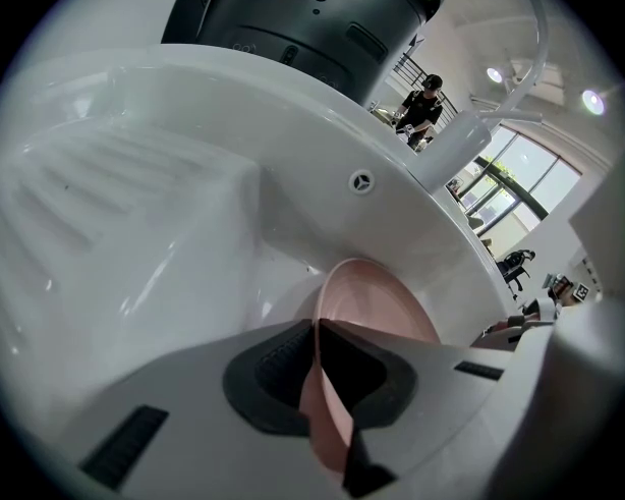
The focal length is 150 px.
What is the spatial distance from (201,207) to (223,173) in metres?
0.032

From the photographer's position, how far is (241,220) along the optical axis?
0.358ft

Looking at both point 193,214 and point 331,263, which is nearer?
point 193,214

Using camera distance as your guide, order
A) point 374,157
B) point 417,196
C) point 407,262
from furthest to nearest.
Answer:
point 407,262, point 417,196, point 374,157

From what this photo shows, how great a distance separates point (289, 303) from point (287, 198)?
0.109m

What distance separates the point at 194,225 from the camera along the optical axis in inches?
2.62

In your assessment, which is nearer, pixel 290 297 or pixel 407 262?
pixel 290 297

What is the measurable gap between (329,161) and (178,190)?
4.71 inches

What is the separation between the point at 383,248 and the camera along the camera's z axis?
209 mm

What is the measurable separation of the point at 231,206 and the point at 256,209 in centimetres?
4.7

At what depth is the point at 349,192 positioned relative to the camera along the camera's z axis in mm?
152

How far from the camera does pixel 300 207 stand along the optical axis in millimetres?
157

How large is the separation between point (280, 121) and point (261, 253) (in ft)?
0.413

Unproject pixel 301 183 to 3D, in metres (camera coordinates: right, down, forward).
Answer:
(-0.010, -0.064, 0.141)

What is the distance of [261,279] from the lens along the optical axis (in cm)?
14.8

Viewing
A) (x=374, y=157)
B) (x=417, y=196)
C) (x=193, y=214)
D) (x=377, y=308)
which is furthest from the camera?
(x=377, y=308)

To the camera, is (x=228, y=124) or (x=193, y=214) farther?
(x=228, y=124)

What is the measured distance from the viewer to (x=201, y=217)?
6.9cm

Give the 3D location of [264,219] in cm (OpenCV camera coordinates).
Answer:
(-5.1, -3.2, 15.5)

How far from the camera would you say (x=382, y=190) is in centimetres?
15.1

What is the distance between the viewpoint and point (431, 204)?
16.3cm

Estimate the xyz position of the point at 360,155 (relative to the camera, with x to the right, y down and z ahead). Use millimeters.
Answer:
(45, -89, 126)

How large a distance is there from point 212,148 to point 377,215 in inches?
7.08
